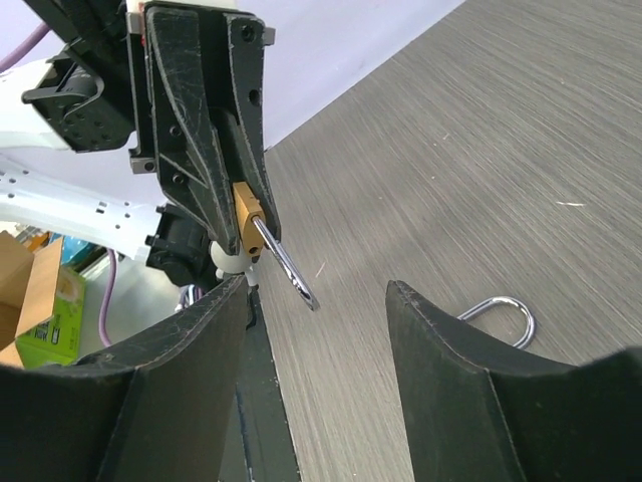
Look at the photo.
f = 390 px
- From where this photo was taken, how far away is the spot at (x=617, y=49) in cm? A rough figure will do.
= 45
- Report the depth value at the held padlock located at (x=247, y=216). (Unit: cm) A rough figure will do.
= 19
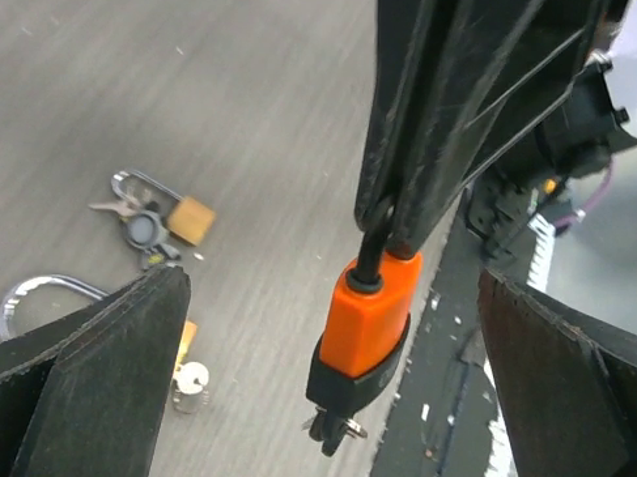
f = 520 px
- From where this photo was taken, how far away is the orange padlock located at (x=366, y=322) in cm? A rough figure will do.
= 14
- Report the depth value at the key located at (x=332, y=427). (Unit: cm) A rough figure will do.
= 17
